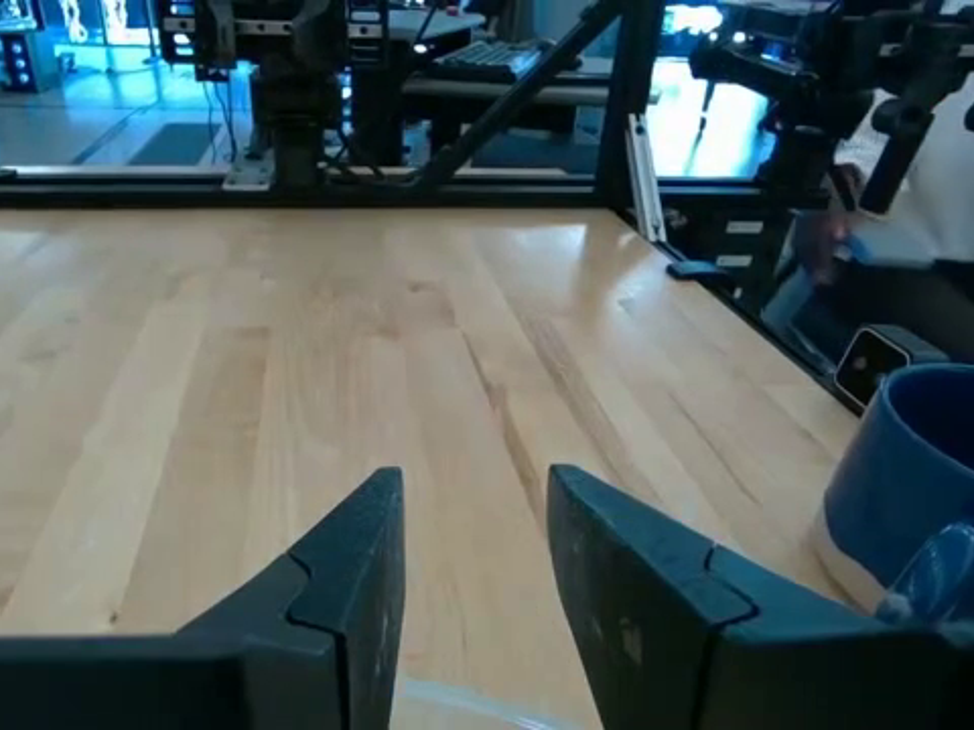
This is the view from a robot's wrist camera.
To aim at the cup, where should the TCP go, across and up or down? Reply in plain English.
About 18.1 cm right and 7.6 cm down.
How much more forward travel do the fingers need to be level with the cup? Reply in plain English.
10.9 cm more.
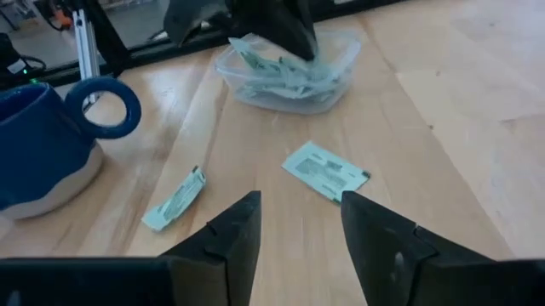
To aim at the handle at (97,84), where should the TCP go, across and up or down? Reply in plain English.
About 17.8 cm left and 2.7 cm up.
How much more forward travel do the fingers need to be level with the handle? Reply in plain English.
17.0 cm more.
